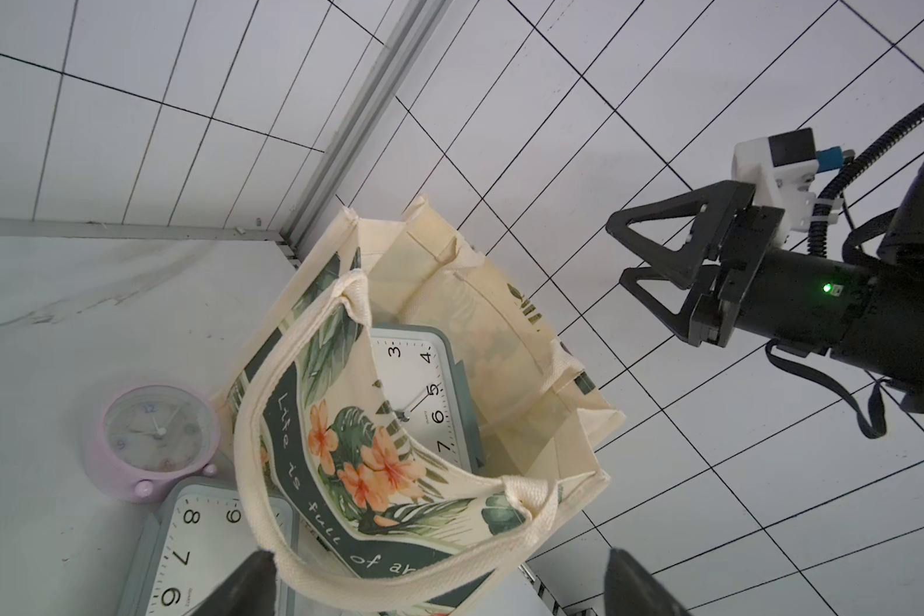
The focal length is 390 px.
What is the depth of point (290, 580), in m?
0.242
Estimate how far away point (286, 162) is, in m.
0.562
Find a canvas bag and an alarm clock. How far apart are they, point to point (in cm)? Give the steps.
Canvas bag: pixel (424, 531), depth ≈ 21.8 cm
Alarm clock: pixel (156, 431), depth ≈ 30.0 cm
Gap across the image ≈ 20.9 cm
Depth gap = 30.0 − 21.8 = 8.2 cm
Total distance = √(gap across the image² + depth gap²) = √(20.9² + 8.2²) = 22.5 cm
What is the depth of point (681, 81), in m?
0.409
